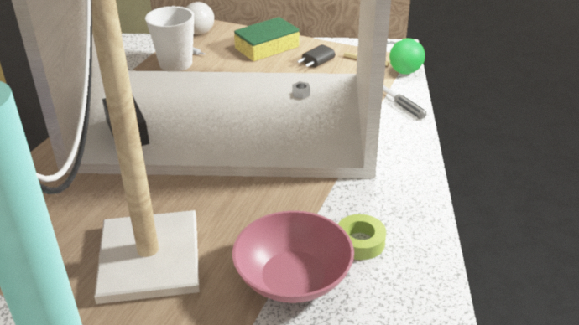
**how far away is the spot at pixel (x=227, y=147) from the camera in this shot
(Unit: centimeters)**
89.9 centimeters

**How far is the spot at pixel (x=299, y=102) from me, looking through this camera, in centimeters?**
98.9 centimeters

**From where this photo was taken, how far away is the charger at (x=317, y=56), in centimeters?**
109.8 centimeters

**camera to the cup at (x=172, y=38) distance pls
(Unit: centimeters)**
105.4 centimeters

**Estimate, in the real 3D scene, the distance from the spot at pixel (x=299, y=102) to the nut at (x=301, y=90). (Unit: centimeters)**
1.9 centimeters

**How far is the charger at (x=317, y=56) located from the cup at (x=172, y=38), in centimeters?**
23.6 centimeters

